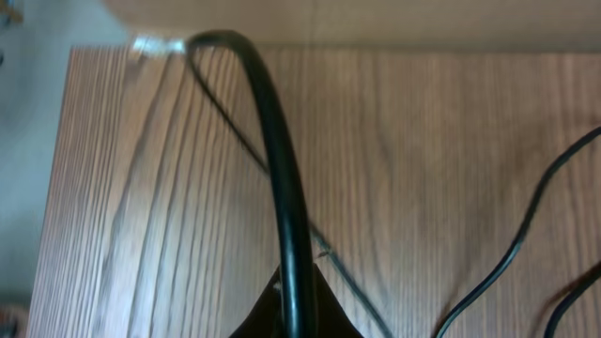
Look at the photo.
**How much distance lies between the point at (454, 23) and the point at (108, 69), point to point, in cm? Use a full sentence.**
The vector from the point at (454, 23) to the point at (108, 69) has a length of 27.7 cm.

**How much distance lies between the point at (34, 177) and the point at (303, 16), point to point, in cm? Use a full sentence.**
The vector from the point at (34, 177) to the point at (303, 16) has a length of 133.4 cm.

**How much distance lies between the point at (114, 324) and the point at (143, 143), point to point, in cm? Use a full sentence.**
The vector from the point at (114, 324) to the point at (143, 143) has a length of 13.7 cm.

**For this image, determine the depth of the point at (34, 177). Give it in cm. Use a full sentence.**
Relative to the camera, the point at (34, 177) sits at a depth of 111.1 cm.

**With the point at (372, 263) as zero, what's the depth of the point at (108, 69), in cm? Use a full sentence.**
The camera's distance to the point at (108, 69) is greater than its distance to the point at (372, 263) by 3.3 cm.

